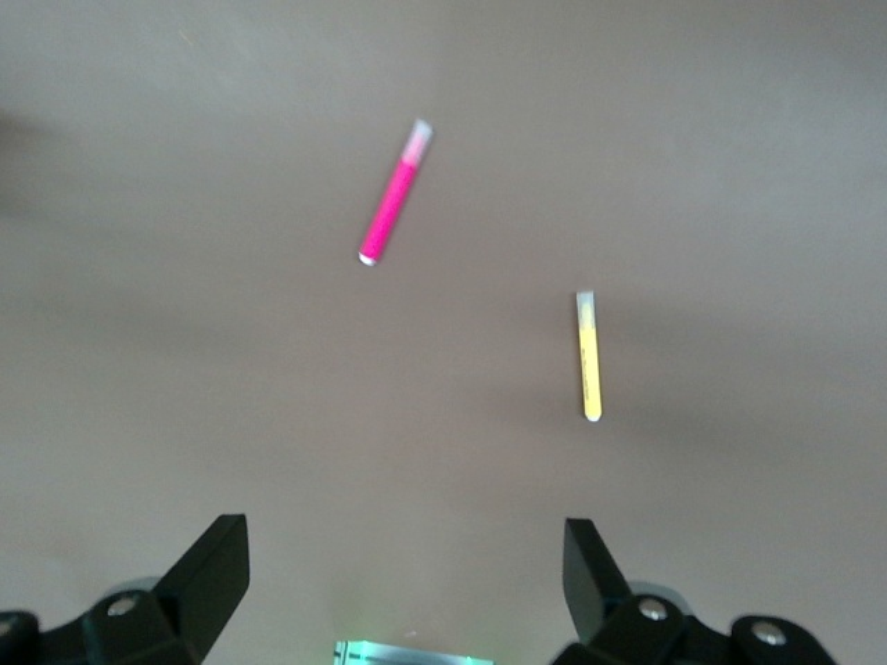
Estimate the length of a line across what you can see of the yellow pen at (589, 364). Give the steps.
Real span ≈ 13.1 cm
Endpoints: (584, 293), (593, 420)
Apparent span = sqrt((593 - 584)^2 + (420 - 293)^2) = 127 px
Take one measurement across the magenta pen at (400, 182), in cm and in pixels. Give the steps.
Real span ≈ 13.6 cm
Endpoints: (365, 264), (426, 122)
Apparent span = sqrt((426 - 365)^2 + (264 - 122)^2) = 155 px
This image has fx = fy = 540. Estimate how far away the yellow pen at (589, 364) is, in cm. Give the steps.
Distance from the camera = focal length * real span / apparent span = 540 * 13.1 / 127 = 55.7 cm
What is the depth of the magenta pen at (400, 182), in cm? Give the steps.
Distance from the camera = focal length * real span / apparent span = 540 * 13.6 / 155 = 47.4 cm
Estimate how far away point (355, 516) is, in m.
0.588
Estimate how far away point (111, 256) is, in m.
0.508
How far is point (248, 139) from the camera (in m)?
0.476
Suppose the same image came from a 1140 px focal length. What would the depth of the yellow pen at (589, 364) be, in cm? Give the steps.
Distance from the camera = focal length * real span / apparent span = 1140 * 13.1 / 127 = 117.6 cm
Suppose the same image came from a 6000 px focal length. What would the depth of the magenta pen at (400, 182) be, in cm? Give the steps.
Distance from the camera = focal length * real span / apparent span = 6000 * 13.6 / 155 = 526.5 cm
